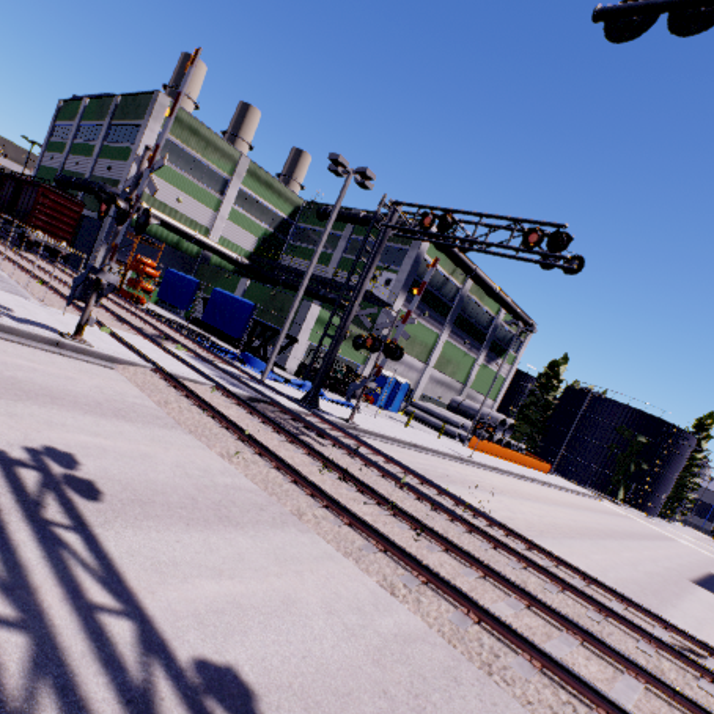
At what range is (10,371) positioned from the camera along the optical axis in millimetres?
8869

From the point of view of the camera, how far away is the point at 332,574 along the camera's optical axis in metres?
6.38

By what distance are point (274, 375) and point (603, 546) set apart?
57.3 ft

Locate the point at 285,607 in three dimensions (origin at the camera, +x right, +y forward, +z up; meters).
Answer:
(-0.76, 5.07, -2.68)

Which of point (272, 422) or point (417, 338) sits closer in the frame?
point (272, 422)

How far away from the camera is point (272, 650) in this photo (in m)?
4.27

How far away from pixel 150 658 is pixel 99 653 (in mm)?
366

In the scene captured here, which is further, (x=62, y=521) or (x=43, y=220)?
(x=43, y=220)

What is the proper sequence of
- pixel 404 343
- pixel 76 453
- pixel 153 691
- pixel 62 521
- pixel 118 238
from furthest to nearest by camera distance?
pixel 404 343
pixel 118 238
pixel 76 453
pixel 62 521
pixel 153 691

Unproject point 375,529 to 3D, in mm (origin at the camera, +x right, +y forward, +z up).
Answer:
(296, 8052, -2862)

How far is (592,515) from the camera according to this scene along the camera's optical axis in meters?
31.9

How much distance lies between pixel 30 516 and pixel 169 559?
54.9 inches

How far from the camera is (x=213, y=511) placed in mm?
6705

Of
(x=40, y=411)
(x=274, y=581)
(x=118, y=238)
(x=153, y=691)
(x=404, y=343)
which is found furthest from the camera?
(x=404, y=343)

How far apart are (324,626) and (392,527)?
450 cm

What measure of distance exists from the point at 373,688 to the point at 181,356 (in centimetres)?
1607

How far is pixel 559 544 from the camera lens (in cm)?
1603

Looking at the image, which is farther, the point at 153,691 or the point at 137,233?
the point at 137,233

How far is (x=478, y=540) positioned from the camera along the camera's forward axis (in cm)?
1136

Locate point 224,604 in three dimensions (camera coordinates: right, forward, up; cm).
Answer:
(-130, 464, -243)

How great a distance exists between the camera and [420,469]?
18.9 meters

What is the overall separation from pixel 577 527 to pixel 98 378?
68.5 ft

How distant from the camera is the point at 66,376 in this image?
33.4 ft
